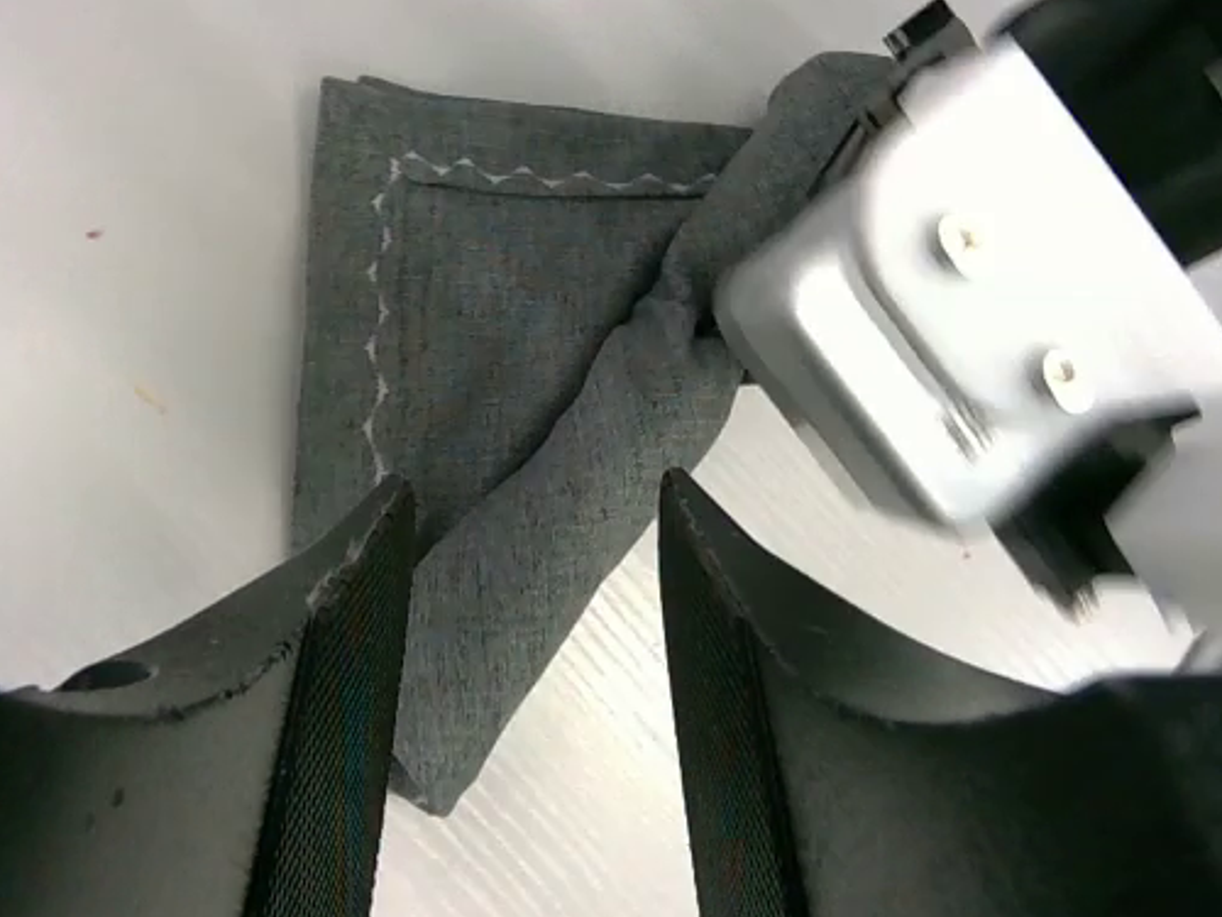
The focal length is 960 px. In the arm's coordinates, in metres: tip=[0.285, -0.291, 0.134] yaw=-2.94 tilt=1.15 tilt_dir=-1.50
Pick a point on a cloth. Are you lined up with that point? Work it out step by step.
Cloth: pixel (516, 355)
Going straight down, the gripper lands at: (404, 550)
Gap right in the picture: about 0.032 m
Gap up in the picture: about 0.057 m
Picture right, in the arm's axes = (cos(yaw), sin(yaw)) = (cos(-2.94), sin(-2.94)) = (-0.980, -0.200)
Picture up, in the arm's axes = (-sin(yaw), cos(yaw)) = (0.200, -0.980)
Move = gap right * picture right + gap up * picture up = 0.032 * (-0.980, -0.200) + 0.057 * (0.200, -0.980) = (-0.020, -0.062) m
New position = tip + move = (0.285, -0.291) + (-0.020, -0.062) = (0.265, -0.353) m
Length of the move = sqrt((-0.020)^2 + (-0.062)^2) = 0.065 m
Lined up (within 0.02 m)? 0.065 >= 0.02, so no
